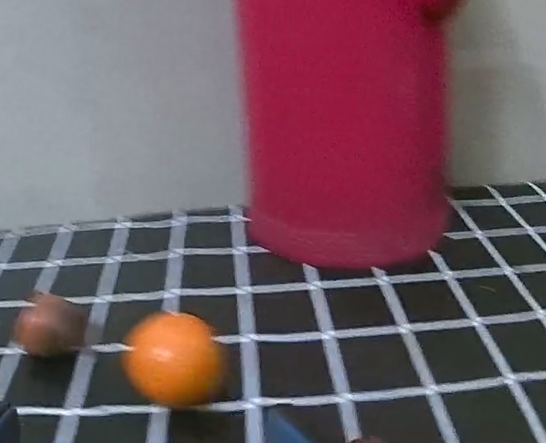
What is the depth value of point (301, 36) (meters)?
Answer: Estimated at 0.307 meters.
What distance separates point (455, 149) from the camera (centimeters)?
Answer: That's 46.1 centimeters.
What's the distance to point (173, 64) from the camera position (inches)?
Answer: Depth: 16.4 inches.
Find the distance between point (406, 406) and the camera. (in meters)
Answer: Somewhere near 0.244 meters.
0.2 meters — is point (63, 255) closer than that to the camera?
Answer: No
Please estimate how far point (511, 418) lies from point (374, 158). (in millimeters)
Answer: Roughly 153 millimeters in a straight line.
